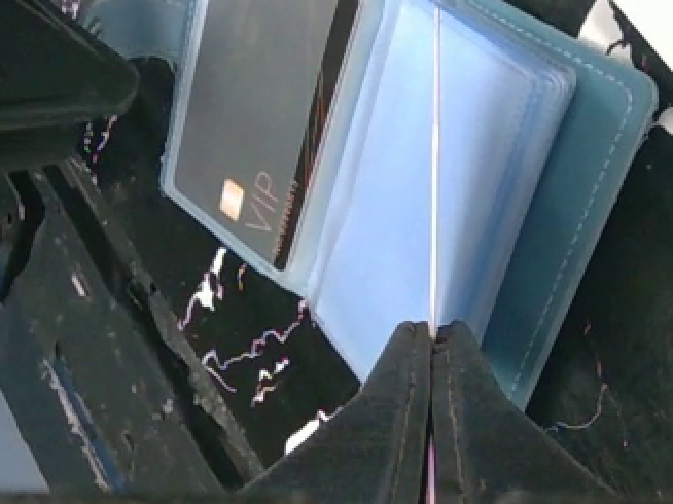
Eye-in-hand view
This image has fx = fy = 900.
> Please report the distance between the lens and pixel column 517, row 361. No need to be exact.
0.21m
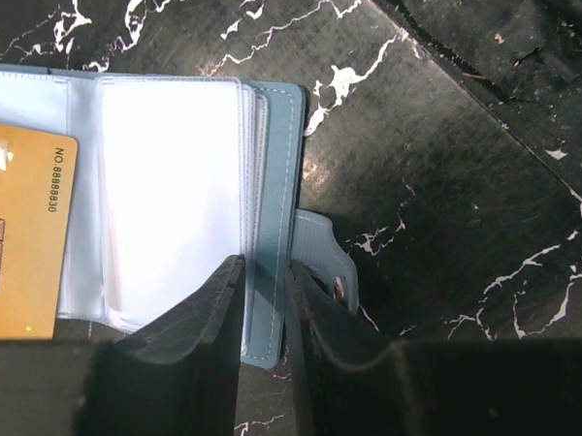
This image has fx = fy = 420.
> Please report the distance between the lens and the card holder near column 176, row 185. No need to be exact.
0.15m
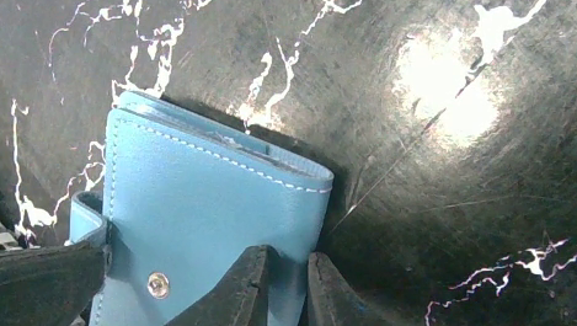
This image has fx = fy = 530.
> Please report the distance between the lens and the card holder near column 196, row 212. No need to be exact.
0.15m
